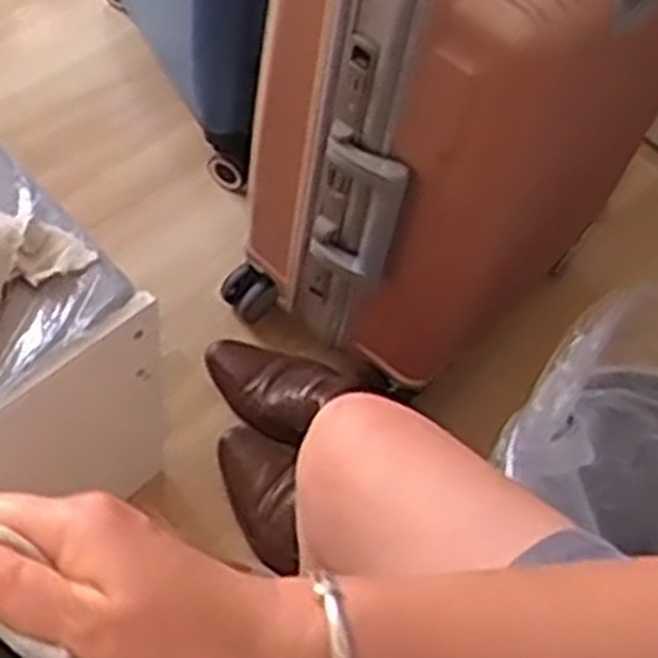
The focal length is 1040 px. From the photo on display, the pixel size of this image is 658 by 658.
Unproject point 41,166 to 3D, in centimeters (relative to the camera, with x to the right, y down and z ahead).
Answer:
(-39.1, -22.0, 138.6)

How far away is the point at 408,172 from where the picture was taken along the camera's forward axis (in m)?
0.839

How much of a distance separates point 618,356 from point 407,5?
366 mm

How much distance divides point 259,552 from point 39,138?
0.643 meters

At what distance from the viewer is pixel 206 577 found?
347mm

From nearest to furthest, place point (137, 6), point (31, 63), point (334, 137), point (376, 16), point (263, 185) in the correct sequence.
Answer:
point (376, 16) → point (334, 137) → point (263, 185) → point (137, 6) → point (31, 63)

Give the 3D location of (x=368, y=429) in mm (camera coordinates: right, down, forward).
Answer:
(24, 62, 655)

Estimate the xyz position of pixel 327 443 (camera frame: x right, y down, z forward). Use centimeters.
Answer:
(-0.1, 7.1, 66.4)

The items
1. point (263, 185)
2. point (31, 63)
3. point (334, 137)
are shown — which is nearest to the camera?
point (334, 137)

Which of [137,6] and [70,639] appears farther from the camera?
[137,6]

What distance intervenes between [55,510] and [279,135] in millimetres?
694

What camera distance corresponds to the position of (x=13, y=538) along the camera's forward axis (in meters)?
0.334

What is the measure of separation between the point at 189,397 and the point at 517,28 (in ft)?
1.946

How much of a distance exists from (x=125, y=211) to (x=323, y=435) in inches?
31.68

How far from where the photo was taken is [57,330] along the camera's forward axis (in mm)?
782

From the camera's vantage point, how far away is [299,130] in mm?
958

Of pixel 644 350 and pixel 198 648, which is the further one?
pixel 644 350

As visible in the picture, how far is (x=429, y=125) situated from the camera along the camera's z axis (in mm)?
812

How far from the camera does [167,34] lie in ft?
4.244

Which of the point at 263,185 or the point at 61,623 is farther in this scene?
the point at 263,185

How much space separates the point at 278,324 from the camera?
4.009ft

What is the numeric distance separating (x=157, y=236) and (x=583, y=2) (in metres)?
0.800

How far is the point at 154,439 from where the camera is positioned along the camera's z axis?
111.8cm
